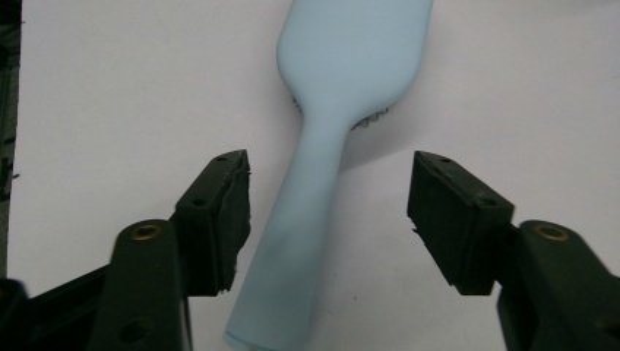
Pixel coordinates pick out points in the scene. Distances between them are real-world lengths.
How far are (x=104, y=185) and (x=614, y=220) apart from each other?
26.0 cm

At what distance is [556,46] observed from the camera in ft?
0.641

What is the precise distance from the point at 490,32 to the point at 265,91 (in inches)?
5.87

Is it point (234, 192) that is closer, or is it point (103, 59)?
point (234, 192)

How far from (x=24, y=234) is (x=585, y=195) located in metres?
0.286

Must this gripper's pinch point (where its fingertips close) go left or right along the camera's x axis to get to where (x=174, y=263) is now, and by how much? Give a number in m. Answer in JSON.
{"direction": "left", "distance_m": 0.036}

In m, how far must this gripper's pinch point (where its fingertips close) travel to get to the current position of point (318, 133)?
0.039

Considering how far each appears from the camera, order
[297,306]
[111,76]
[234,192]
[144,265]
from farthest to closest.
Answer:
[111,76] → [297,306] → [234,192] → [144,265]

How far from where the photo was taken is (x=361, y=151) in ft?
0.567

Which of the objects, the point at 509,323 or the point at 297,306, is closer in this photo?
the point at 509,323

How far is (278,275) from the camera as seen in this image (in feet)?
0.397

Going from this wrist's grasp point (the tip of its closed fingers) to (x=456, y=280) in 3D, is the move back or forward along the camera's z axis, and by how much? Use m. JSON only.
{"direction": "back", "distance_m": 0.029}

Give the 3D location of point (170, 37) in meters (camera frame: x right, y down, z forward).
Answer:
(-0.095, -0.094, 0.214)

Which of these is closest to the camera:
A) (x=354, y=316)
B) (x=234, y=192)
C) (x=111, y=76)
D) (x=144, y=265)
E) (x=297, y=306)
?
(x=144, y=265)

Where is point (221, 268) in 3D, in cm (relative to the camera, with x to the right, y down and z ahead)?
(-2.2, 2.3, 8.0)

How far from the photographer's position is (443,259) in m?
0.089

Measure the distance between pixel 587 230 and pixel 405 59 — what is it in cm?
11.9

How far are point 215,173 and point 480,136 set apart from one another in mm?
147

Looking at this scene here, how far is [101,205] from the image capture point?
0.546 ft

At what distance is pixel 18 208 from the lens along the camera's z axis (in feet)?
0.553

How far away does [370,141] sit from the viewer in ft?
0.575

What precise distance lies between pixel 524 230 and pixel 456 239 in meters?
0.016

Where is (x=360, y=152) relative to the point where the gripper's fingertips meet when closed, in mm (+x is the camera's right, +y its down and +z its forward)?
(17, -14, 61)

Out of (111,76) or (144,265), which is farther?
(111,76)

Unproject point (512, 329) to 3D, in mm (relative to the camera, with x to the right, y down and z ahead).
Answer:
(43, 33, 67)

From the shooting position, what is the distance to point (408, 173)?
0.547 feet

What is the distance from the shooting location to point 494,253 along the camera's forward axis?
78 millimetres
